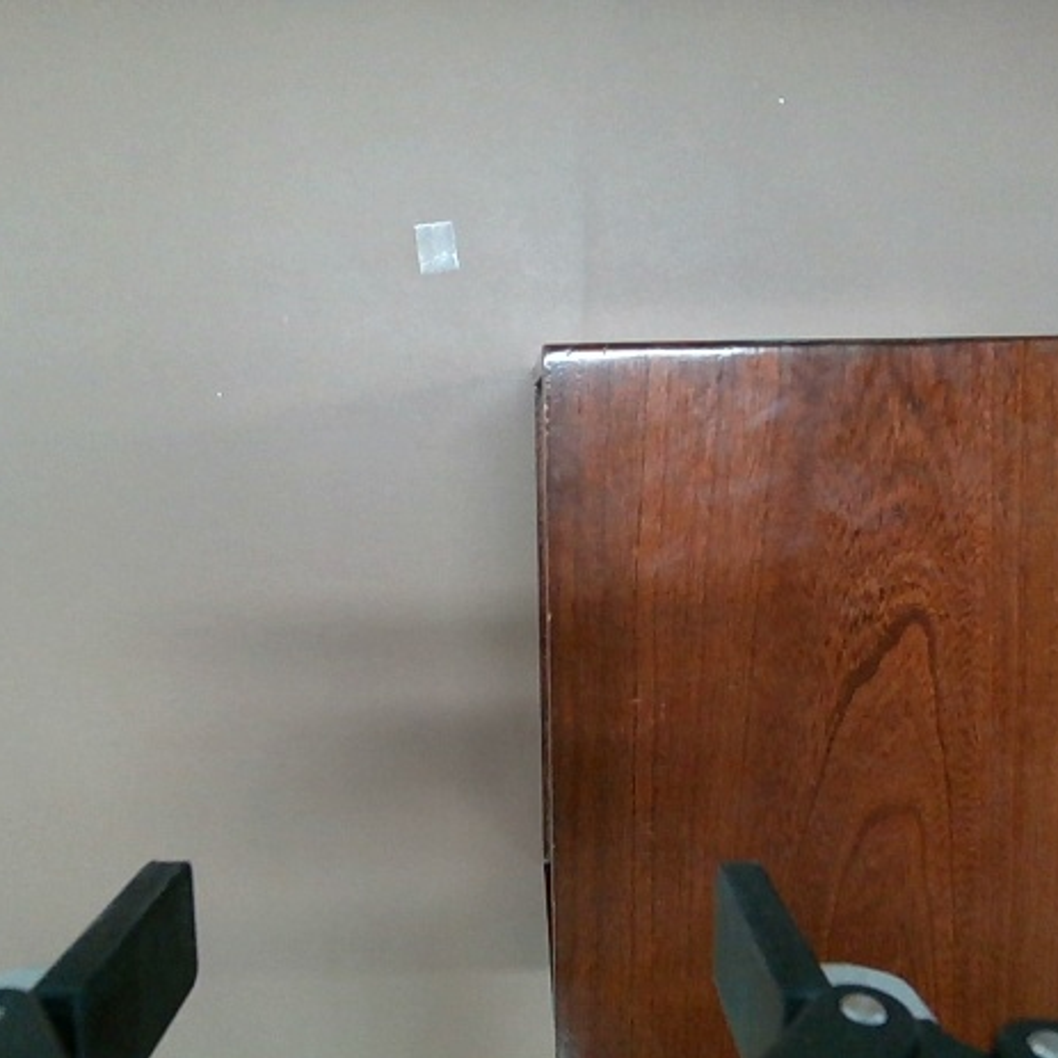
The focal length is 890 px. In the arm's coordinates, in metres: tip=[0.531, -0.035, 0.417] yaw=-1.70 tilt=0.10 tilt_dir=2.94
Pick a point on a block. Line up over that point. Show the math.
Block: pixel (842, 570)
Spot straight below the gripper: (501, 531)
Offset right in the image ~ 0.149 m
Offset up in the image ~ 0.015 m, after correcting for the viewing angle (in raw pixels, the point is below the landing spot)
Image right, in the arm's axes = (cos(yaw), sin(yaw)) = (cos(-1.70), sin(-1.70)) = (-0.129, -0.992)
Image up, in the arm's axes = (-sin(yaw), cos(yaw)) = (0.992, -0.129)
Move = offset right * image right + offset up * image up = 0.149 * (-0.129, -0.992) + 0.015 * (0.992, -0.129) = (-0.004, -0.150) m
Target = tip + move = (0.531, -0.035) + (-0.004, -0.150) = (0.527, -0.185) m
Distance to move = sqrt((-0.004)**2 + (-0.150)**2) = 0.150 m
Lined up to begin with (within 0.02 m)? 0.150 >= 0.02, so no
